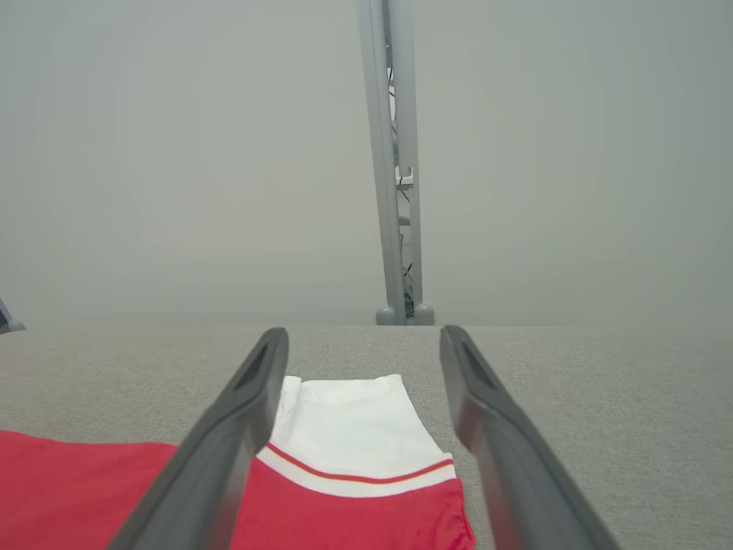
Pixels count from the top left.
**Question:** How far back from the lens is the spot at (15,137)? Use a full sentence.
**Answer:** In this image, the depth of the spot at (15,137) is roughly 65.1 centimeters.

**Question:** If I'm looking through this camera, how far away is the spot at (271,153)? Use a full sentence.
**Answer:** The spot at (271,153) appears at a camera distance of 62.1 centimeters.

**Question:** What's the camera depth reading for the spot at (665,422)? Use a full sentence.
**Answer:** The camera sees the spot at (665,422) at a depth of 27.5 centimeters.

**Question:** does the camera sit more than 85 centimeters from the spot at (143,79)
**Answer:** No

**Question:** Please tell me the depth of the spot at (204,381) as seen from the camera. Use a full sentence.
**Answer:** In this image, the depth of the spot at (204,381) is roughly 35.9 centimeters.

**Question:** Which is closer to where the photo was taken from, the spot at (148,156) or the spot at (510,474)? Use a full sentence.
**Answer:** Comparing how far the spot at (148,156) and the spot at (510,474) are from the camera, the nearer is the spot at (510,474).

